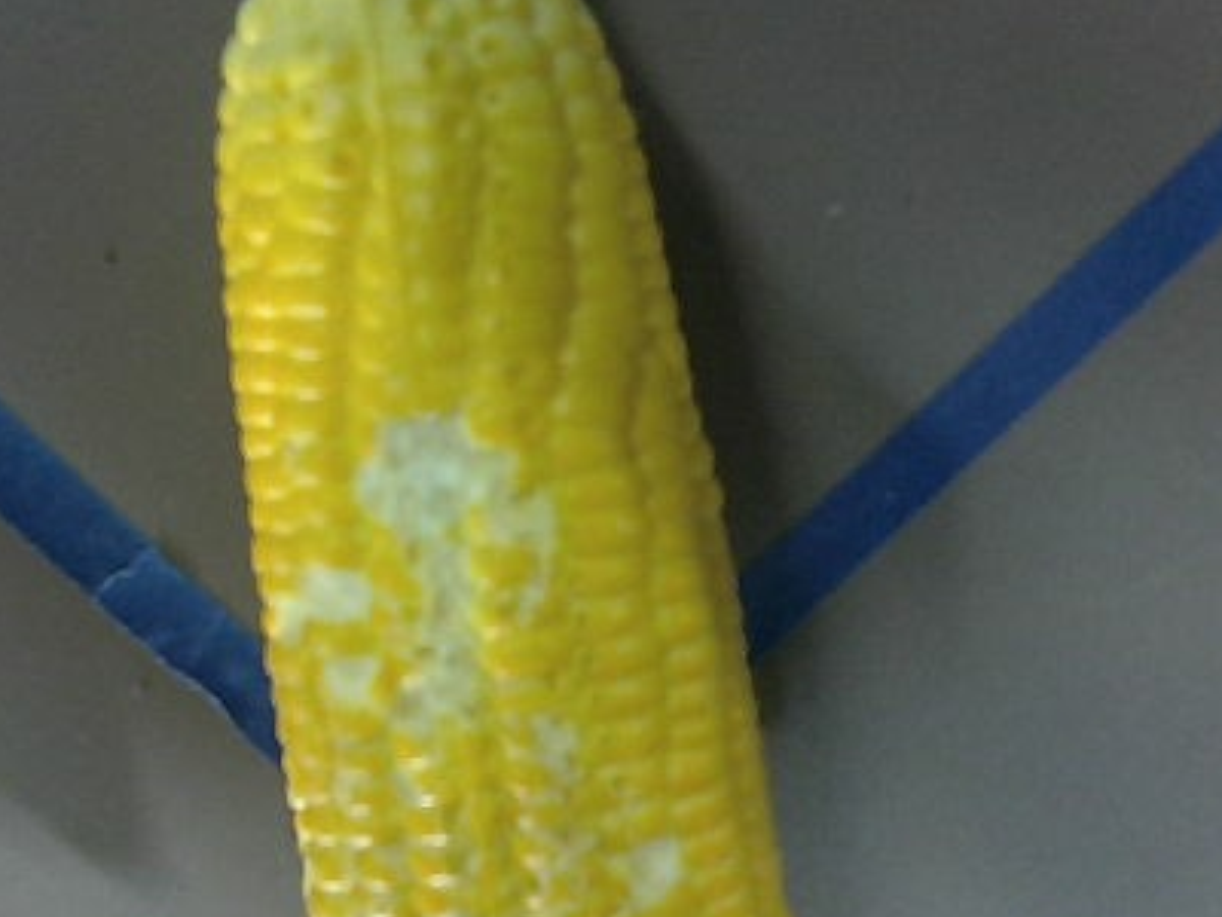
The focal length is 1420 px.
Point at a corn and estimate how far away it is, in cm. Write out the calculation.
Location: (471, 643)
Edges: (249, 504), (701, 430)
Apparent span = √((701 - 249)² + (504 - 430)²) = 458 px
Real span ≈ 4.5 cm
Depth = focal length × real span / apparent span = 1420 × 4.5 / 458 = 14.0 cm
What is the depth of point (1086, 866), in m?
0.186
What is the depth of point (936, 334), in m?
0.170
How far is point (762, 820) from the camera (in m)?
0.145
